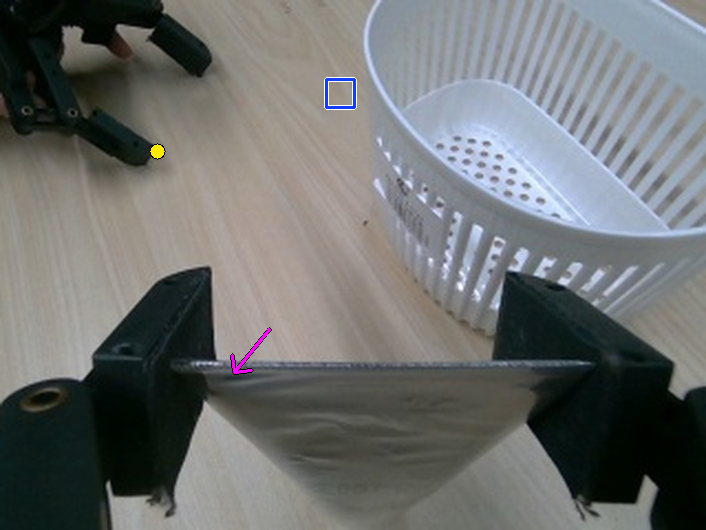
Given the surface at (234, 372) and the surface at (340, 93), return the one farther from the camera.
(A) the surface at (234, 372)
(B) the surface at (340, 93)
(B)
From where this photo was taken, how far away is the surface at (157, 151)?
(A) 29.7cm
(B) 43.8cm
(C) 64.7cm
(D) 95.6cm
(A)
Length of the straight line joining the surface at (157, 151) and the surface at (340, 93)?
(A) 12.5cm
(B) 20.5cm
(A)
